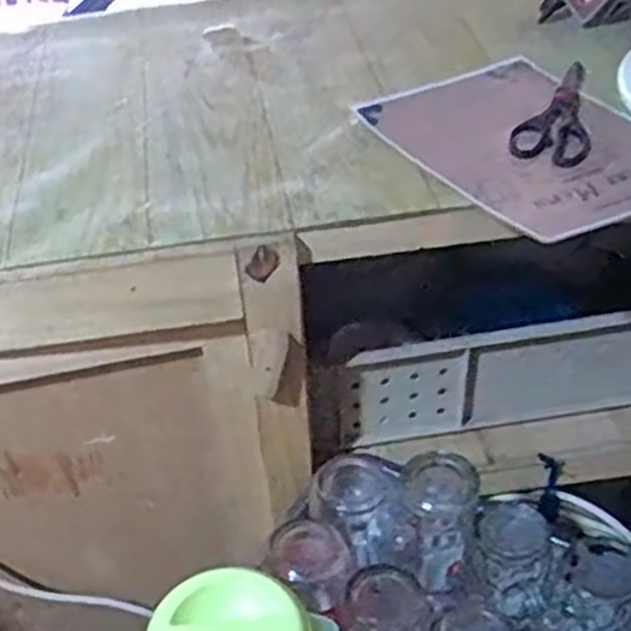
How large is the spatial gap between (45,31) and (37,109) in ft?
0.810

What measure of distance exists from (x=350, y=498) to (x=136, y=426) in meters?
0.243

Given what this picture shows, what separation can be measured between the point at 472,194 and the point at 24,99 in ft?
1.776

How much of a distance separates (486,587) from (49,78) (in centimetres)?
75.8

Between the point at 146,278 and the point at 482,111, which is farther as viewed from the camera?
the point at 482,111

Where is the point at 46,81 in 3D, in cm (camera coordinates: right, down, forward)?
(-32.2, -27.9, 104.8)

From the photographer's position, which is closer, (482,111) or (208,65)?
(482,111)

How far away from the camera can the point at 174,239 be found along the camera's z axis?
0.751 metres

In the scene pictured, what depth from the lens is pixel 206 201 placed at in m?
0.797

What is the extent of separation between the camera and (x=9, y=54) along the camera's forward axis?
112.7 cm

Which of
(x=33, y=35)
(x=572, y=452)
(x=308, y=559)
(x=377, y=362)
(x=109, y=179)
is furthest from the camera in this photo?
(x=33, y=35)

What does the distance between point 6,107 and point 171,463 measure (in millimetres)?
447

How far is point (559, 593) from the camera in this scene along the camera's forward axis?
0.699 m

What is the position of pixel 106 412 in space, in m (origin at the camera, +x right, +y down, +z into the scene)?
(-0.216, 0.100, 0.882)

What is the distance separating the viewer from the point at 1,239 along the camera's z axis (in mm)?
768

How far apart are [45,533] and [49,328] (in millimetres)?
310

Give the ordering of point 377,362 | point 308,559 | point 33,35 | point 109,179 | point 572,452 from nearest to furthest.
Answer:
point 308,559 → point 109,179 → point 377,362 → point 572,452 → point 33,35

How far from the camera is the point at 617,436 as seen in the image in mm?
1034

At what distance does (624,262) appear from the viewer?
1087 mm

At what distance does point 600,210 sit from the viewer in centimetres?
75.7

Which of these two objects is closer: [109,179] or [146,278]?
[146,278]

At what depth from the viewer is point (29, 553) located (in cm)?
97.1

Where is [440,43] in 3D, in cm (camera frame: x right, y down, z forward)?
(13.9, -30.6, 104.5)
